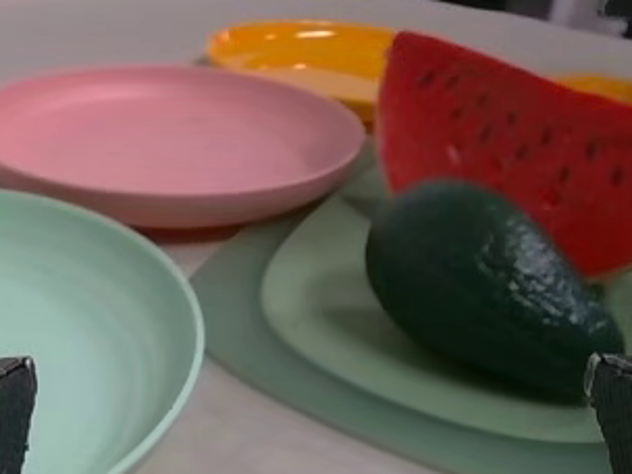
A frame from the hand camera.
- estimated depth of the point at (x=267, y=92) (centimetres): 46
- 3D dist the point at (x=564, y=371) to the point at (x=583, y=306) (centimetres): 2
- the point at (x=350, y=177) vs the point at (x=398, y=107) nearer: point at (x=398, y=107)
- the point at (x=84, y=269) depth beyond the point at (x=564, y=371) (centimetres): 4
